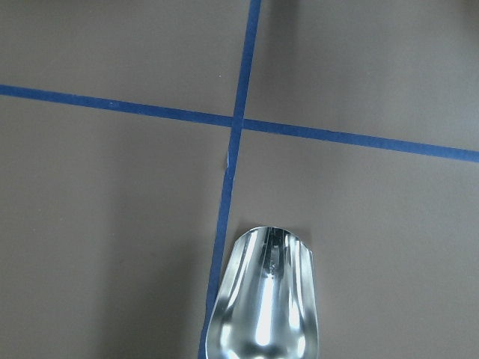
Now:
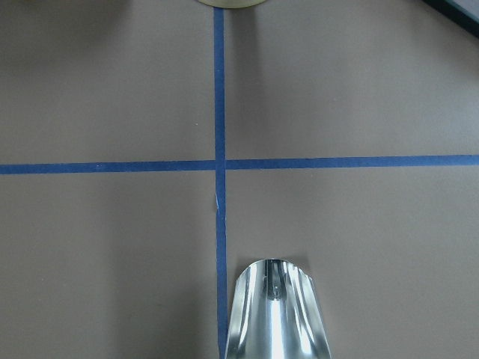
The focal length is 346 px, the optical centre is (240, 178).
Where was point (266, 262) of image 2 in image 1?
[268, 229]
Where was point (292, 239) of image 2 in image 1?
[298, 211]
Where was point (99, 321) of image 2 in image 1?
[89, 261]
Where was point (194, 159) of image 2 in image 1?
[212, 113]
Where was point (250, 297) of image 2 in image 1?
[246, 261]
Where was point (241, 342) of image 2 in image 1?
[229, 305]
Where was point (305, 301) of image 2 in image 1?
[301, 275]
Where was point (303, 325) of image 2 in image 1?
[295, 299]
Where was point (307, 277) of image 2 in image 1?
[307, 250]
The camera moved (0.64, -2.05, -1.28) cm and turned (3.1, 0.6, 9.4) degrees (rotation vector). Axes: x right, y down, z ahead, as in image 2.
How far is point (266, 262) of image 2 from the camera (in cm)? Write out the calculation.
Same point in image 1: (268, 229)
Lens distortion: small
With the camera's turn undone = (268, 229) rotated by (-3.1, -0.6, -9.4) degrees = (274, 243)
Disparity in y = 243 - 262 = -19 px
Pixels from centre = 243 - 178 = 65 px
Depth = (focal length × move down - pixels from centre × move ahead) / disparity = (346 × (-2.05) - 65 × (-1.28)) / (-19) = (-709.3 - (-83.2)) / (-19) = -626.1 / (-19) = 33.0 cm
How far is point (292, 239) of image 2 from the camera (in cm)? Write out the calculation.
Same point in image 1: (298, 211)
Lens distortion: small
With the camera's turn undone = (298, 211) rotated by (-3.1, -0.6, -9.4) degrees = (301, 220)
Disparity in y = 220 - 239 = -19 px
Pixels from centre = 220 - 178 = 42 px
Depth = (focal length × move down - pixels from centre × move ahead) / disparity = (346 × (-2.05) - 42 × (-1.28)) / (-19) = (-709.3 - (-53.76)) / (-19) = -655.54 / (-19) = 34.5 cm
